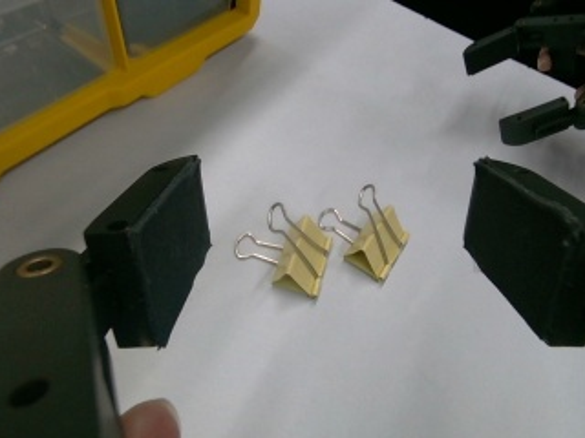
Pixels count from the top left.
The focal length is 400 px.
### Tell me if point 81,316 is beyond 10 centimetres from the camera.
No.

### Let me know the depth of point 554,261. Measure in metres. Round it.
0.08 metres.

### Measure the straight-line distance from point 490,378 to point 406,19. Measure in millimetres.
380 millimetres.

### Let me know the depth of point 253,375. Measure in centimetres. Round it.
20 centimetres.

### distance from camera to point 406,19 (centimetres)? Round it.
43 centimetres.

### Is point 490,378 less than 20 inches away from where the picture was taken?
Yes.

